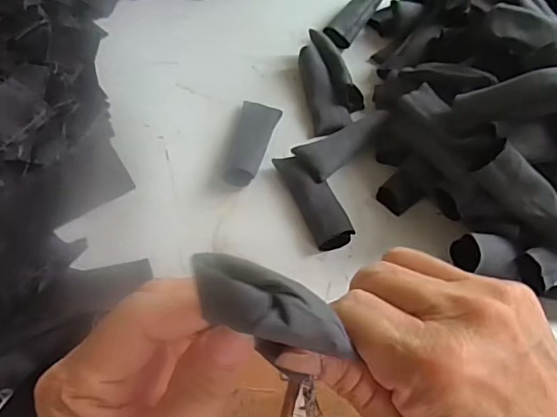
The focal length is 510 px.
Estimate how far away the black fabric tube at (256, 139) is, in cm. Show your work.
Endpoints: (264, 105), (229, 185)
Real size ≈ 8.7 cm
Apparent size = √((264 - 229)² + (185 - 105)²) = 87 px
Distance from the camera = focal length · real size / apparent size = 510 · 8.7 / 87 = 51.0 cm
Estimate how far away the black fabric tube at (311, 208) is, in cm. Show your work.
Endpoints: (291, 156), (340, 248)
Real size ≈ 9.6 cm
Apparent size = √((340 - 291)² + (248 - 156)²) = 104 px
Distance from the camera = focal length · real size / apparent size = 510 · 9.6 / 104 = 47.1 cm
